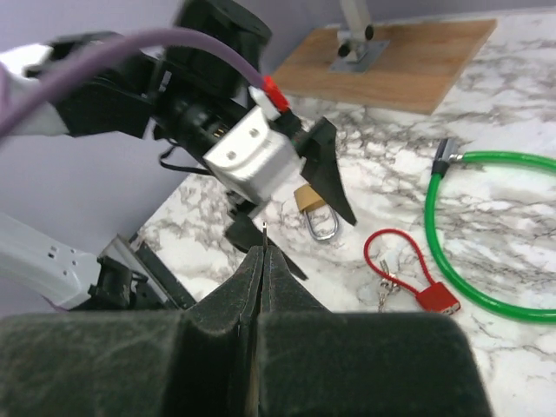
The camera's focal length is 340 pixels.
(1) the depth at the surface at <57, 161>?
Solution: 0.649 m
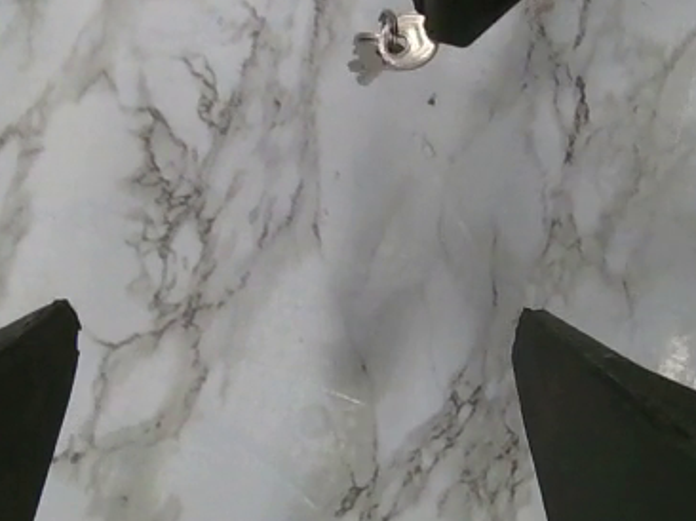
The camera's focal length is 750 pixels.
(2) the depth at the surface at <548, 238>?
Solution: 0.261 m
